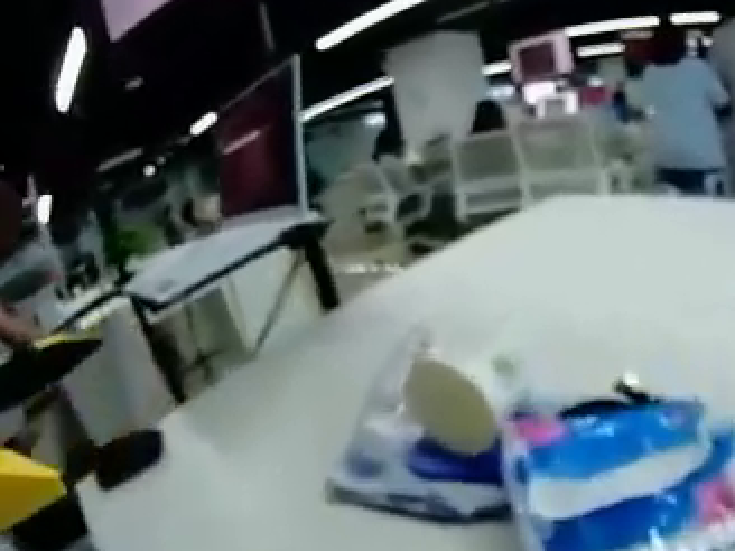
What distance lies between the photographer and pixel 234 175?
868 mm

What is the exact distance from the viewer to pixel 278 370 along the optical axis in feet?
1.90

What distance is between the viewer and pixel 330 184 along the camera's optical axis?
5.24 metres

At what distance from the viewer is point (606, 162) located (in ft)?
7.38

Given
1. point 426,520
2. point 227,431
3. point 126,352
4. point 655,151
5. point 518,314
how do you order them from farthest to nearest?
point 655,151 → point 126,352 → point 518,314 → point 227,431 → point 426,520

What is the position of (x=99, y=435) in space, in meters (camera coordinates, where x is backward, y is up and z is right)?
(-1.610, -0.542, -1.104)

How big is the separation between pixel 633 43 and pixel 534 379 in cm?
324.1

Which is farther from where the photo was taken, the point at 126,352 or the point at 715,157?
the point at 715,157

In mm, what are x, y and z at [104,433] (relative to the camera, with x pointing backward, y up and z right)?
(-1612, -534, -1080)

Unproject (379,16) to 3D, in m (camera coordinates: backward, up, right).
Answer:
(-4.754, 2.895, -0.040)

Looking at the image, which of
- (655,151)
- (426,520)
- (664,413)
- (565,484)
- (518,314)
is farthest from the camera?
(655,151)

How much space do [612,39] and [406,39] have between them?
2.52 meters

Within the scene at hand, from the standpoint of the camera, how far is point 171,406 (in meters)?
1.71

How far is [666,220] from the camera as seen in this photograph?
0.75 metres

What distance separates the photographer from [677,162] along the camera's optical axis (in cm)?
216.7

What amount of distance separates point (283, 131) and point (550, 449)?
1.964 ft

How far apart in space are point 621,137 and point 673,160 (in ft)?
7.75

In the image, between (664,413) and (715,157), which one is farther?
(715,157)

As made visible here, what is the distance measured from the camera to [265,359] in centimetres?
63.1

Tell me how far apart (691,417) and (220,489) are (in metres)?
0.38

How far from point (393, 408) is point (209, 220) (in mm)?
5463

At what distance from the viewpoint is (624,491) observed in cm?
17.9

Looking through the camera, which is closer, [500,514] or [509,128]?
[500,514]
